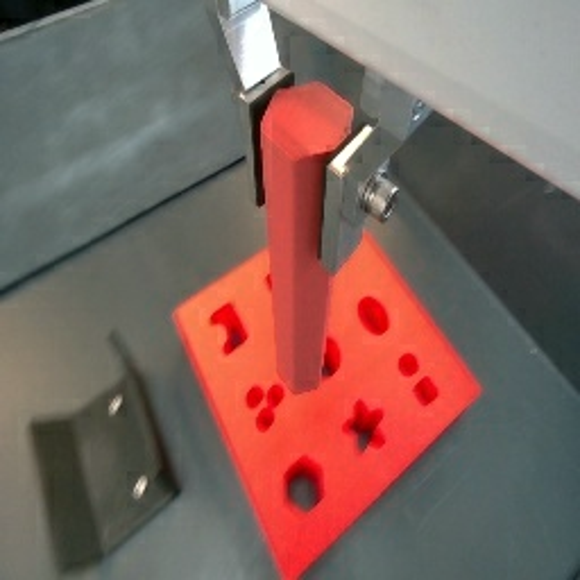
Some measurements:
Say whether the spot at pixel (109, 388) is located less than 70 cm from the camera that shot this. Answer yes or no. Yes.
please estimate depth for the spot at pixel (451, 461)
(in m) 0.365
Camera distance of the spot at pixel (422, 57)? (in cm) 6.8
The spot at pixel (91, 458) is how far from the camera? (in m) 0.359
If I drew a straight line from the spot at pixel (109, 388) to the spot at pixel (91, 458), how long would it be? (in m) 0.057
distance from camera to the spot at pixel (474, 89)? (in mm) 64
